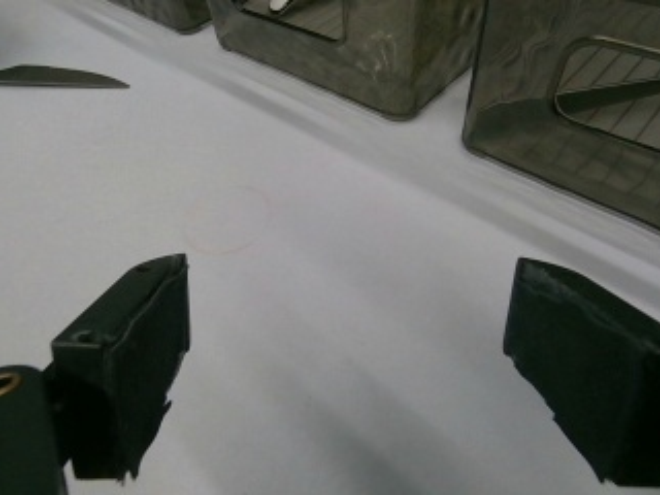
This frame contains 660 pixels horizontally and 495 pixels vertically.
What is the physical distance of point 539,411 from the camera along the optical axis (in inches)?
5.31

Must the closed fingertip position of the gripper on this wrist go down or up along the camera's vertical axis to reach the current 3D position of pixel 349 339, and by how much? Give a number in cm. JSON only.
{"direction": "down", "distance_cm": 2.5}

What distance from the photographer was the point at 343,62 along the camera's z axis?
21.7 cm

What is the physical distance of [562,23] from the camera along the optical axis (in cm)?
14.7

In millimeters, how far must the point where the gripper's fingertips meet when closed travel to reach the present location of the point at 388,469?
61

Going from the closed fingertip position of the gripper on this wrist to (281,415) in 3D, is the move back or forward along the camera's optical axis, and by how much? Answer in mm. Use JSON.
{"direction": "forward", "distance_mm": 27}

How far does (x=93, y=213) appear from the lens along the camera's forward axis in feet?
0.667

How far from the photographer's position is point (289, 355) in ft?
0.499

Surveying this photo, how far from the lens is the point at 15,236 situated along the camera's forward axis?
0.200 metres

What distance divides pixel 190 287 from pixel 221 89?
0.135m

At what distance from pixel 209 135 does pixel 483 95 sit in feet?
0.436

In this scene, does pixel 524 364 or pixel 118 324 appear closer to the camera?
pixel 118 324

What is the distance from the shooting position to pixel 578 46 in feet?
0.484

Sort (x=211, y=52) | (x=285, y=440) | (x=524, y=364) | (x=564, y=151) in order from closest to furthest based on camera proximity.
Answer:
(x=524, y=364) < (x=285, y=440) < (x=564, y=151) < (x=211, y=52)

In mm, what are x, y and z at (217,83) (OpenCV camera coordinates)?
(-66, -96, 259)

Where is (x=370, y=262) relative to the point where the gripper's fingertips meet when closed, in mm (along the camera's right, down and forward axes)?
(13, -1, 60)

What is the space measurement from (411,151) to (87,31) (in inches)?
10.70

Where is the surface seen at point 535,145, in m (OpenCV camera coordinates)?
(0.080, -0.040, 0.180)

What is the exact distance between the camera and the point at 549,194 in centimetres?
18.4

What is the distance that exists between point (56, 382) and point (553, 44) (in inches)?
6.64

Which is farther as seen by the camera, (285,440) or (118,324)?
(285,440)

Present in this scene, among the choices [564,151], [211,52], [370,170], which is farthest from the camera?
[211,52]

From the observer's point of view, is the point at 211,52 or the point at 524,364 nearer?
the point at 524,364

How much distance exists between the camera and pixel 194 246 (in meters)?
0.185

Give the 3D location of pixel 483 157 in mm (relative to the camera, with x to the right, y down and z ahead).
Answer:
(67, -39, 201)

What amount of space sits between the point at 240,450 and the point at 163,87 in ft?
0.710
